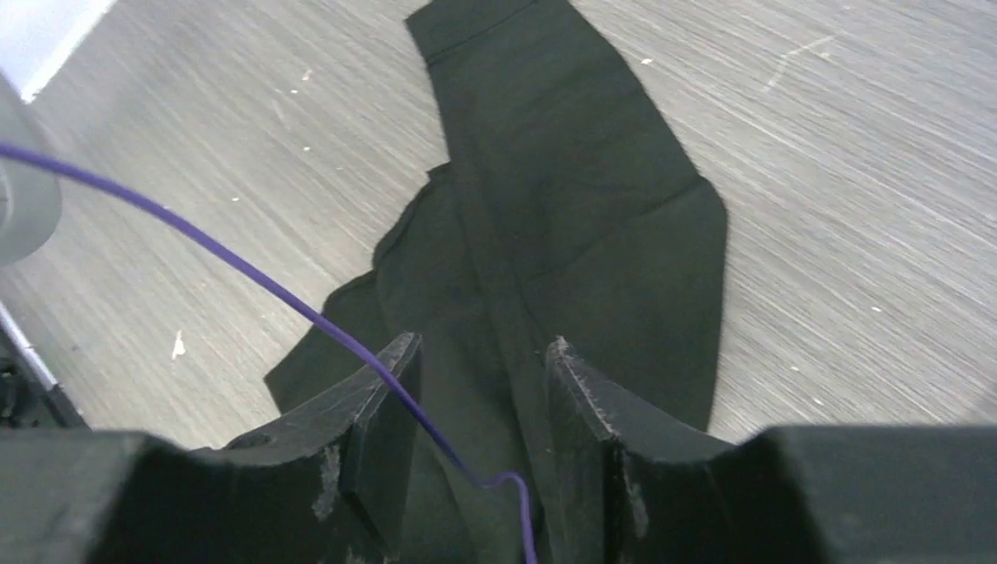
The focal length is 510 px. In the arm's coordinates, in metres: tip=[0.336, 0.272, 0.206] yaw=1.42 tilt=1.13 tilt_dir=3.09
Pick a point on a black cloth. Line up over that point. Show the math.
Black cloth: pixel (555, 240)
Where the gripper would land: (551, 386)
Offset right in the image ~ 0.008 m
Offset up in the image ~ 0.092 m
Image right, in the arm's axes = (cos(yaw), sin(yaw)) = (cos(1.42), sin(1.42)) = (0.150, 0.989)
Image up, in the arm's axes = (-sin(yaw), cos(yaw)) = (-0.989, 0.150)
Move = offset right * image right + offset up * image up = 0.008 * (0.150, 0.989) + 0.092 * (-0.989, 0.150) = (-0.090, 0.022) m
New position = tip + move = (0.336, 0.272) + (-0.090, 0.022) = (0.246, 0.294) m
Distance to move = sqrt((-0.090)**2 + 0.022**2) = 0.093 m
Lined up already (within 0.02 m)? 0.093 >= 0.02, so no
